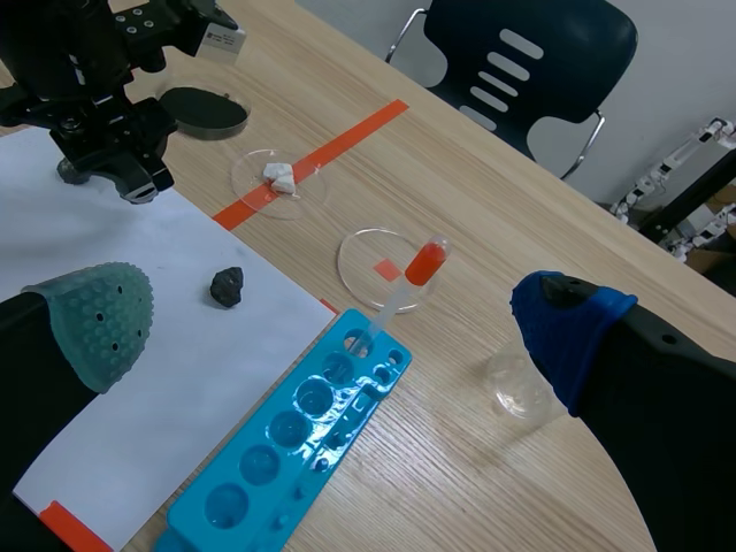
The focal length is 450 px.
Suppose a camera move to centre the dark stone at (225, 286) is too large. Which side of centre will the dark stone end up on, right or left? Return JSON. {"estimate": "right"}
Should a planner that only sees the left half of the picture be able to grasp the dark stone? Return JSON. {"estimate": "yes"}
